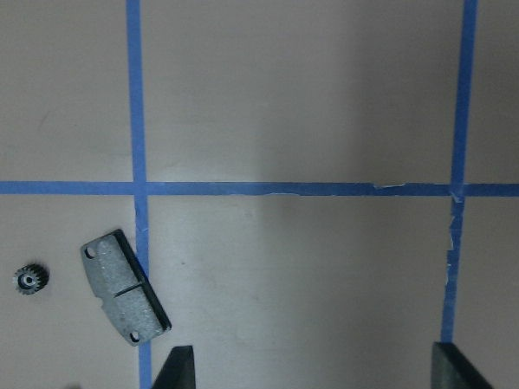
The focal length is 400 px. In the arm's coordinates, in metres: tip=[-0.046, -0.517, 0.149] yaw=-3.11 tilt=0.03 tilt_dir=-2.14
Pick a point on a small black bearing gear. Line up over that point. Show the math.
Small black bearing gear: at (31, 277)
Spot straight below the gripper: (293, 265)
Gap right in the image ≈ -0.201 m
Gap up in the image ≈ -0.004 m
Image right, in the arm's axes = (cos(yaw), sin(yaw)) = (cos(-3.11), sin(-3.11)) = (-1.000, -0.032)
Image up, in the arm's axes = (-sin(yaw), cos(yaw)) = (0.032, -1.000)
Move = gap right × image right + gap up × image up = -0.201 × (-1.000, -0.032) + (-0.004) × (0.032, -1.000) = (0.201, 0.010) m
New position = tip + move = (-0.046, -0.517) + (0.201, 0.010) = (0.155, -0.507) m
Distance to move = √(0.201² + 0.010²) = 0.201 m
Lined up to begin with (within 0.02 m)? 0.201 ≥ 0.02, so no
